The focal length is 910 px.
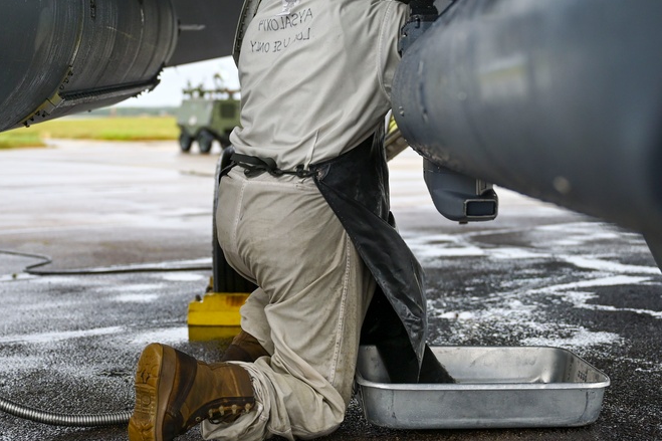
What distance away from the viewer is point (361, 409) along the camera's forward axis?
2.85 metres

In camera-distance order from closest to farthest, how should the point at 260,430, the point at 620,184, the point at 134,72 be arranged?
1. the point at 620,184
2. the point at 260,430
3. the point at 134,72

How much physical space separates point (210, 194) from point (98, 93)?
903 cm

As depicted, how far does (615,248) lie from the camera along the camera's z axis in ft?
21.2

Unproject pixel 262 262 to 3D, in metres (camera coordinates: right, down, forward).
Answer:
(-0.19, 0.11, 2.51)

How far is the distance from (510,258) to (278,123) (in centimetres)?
379

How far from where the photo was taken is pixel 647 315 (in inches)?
165

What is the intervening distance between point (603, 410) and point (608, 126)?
219 centimetres

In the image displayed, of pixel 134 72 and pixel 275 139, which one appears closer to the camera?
pixel 275 139

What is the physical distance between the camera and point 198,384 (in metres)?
2.22

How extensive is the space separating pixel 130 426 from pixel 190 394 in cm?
16

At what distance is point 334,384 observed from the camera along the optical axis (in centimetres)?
249

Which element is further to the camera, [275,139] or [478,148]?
[275,139]

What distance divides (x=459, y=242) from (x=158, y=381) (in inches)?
195

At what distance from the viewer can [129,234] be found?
768cm

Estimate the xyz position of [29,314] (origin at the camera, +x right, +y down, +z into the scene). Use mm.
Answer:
(-1420, 444, 4405)

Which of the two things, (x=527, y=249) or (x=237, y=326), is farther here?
(x=527, y=249)

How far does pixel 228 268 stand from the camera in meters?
4.10

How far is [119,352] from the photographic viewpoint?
3625 millimetres

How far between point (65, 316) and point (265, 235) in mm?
2176

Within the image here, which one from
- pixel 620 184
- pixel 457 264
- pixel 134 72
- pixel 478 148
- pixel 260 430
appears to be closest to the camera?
pixel 620 184

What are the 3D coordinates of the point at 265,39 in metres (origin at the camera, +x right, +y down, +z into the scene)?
(-0.18, -0.51, 2.57)

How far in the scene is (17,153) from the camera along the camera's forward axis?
89.4ft
